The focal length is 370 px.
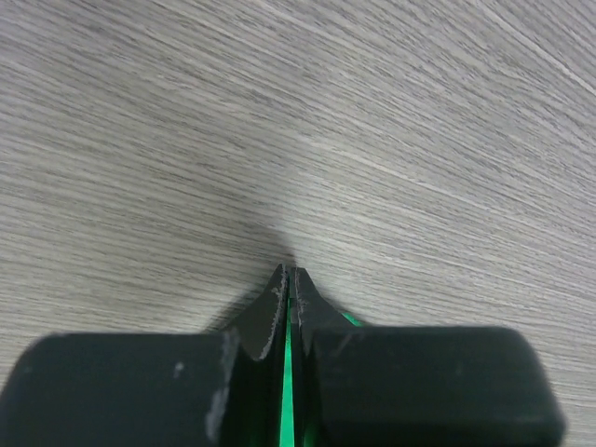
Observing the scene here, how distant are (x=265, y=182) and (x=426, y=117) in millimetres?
73

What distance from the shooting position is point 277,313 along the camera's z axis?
0.306 ft

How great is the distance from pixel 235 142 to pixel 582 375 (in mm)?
283

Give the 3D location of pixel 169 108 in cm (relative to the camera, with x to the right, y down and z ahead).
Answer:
(-4.4, -4.0, 12.3)

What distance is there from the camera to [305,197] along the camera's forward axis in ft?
0.486

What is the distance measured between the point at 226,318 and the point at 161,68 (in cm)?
9.9

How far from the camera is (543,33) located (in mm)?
158

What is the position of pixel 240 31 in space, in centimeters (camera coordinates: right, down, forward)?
(-2.0, -6.6, 12.3)

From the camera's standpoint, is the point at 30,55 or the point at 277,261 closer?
the point at 30,55

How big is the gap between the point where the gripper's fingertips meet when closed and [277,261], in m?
0.007

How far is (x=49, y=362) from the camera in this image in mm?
32

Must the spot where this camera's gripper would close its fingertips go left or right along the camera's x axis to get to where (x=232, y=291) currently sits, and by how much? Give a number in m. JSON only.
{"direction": "left", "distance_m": 0.024}

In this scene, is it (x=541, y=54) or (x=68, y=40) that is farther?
(x=541, y=54)

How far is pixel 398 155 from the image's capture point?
15.5 centimetres

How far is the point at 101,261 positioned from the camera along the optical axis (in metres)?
0.132

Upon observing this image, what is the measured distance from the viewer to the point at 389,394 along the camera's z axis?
0.031m

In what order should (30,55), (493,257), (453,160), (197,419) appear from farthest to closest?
(493,257)
(453,160)
(30,55)
(197,419)

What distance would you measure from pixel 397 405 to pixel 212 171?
11.7 cm

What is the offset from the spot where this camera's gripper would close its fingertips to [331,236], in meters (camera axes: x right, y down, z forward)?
(0.017, -0.014, 0.007)

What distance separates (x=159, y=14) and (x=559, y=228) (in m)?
0.216

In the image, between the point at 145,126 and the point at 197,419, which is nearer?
the point at 197,419

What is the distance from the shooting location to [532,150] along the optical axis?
0.577 ft

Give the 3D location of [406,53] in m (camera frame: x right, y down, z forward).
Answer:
(0.042, -0.067, 0.142)

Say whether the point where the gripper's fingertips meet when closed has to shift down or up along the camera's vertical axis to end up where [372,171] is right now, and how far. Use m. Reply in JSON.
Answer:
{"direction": "up", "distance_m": 0.041}

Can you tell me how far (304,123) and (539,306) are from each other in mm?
181

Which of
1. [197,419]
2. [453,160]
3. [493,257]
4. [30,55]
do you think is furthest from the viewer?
[493,257]

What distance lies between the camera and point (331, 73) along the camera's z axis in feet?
0.446
